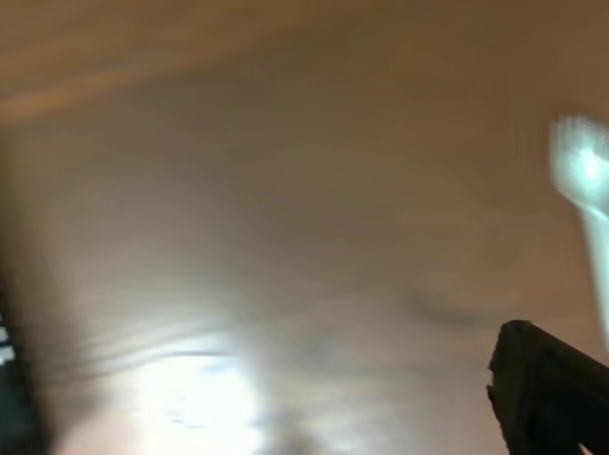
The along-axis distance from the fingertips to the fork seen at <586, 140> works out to 23.5 cm.
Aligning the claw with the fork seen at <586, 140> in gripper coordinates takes 21.3 cm right and 5.8 cm down.
